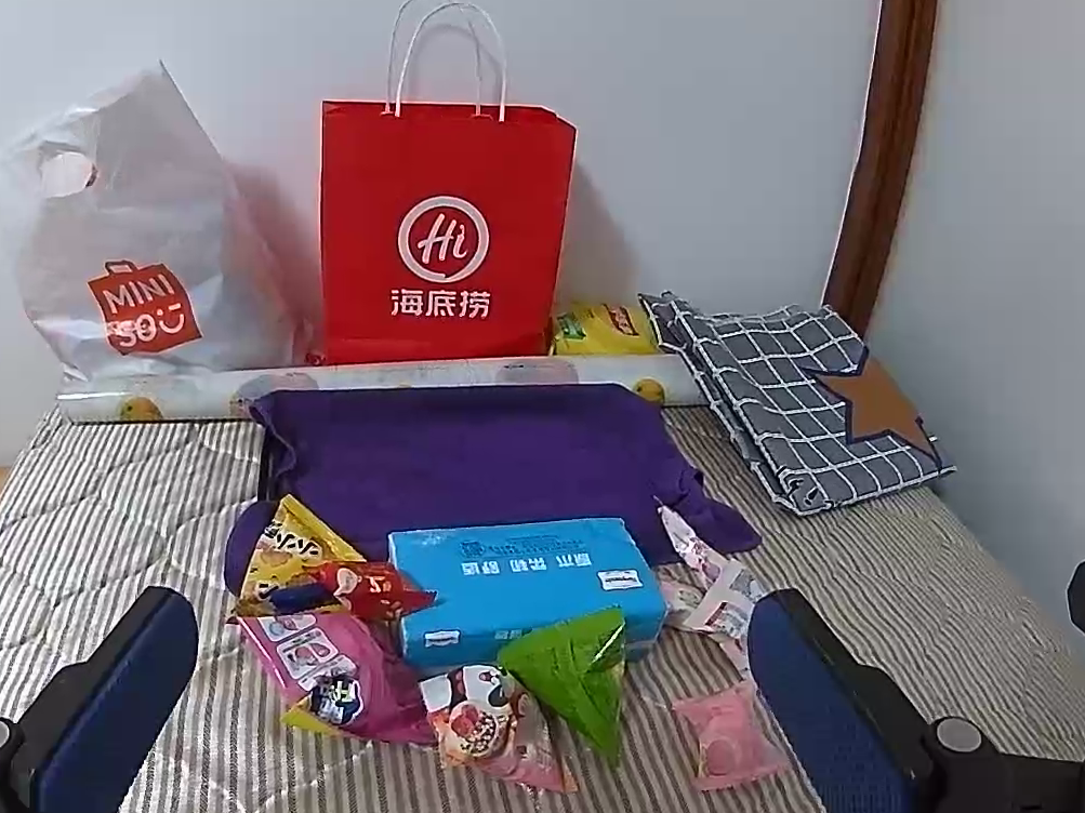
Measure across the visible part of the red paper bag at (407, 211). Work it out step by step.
Physical span ≈ 22.7 cm
Opposite edges: (320, 211), (566, 211)
Apparent span = 566 - 320 = 246 px
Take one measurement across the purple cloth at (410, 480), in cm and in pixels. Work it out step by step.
Physical span ≈ 34.1 cm
Opposite edges: (259, 490), (688, 463)
Apparent span = sqrt((688 - 259)^2 + (490 - 463)^2) = 430 px
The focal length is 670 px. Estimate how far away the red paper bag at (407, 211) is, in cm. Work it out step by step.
Distance from the camera = focal length * physical span / apparent span = 670 * 22.7 / 246 = 61.8 cm
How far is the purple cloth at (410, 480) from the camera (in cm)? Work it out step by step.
Distance from the camera = focal length * physical span / apparent span = 670 * 34.1 / 430 = 53.1 cm
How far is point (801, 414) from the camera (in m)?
0.630
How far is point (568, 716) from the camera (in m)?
0.325
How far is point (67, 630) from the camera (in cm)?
36.5
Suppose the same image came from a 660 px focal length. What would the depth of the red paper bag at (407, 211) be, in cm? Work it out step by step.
Distance from the camera = focal length * physical span / apparent span = 660 * 22.7 / 246 = 60.9 cm
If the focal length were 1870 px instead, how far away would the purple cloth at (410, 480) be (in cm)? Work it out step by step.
Distance from the camera = focal length * physical span / apparent span = 1870 * 34.1 / 430 = 148.3 cm
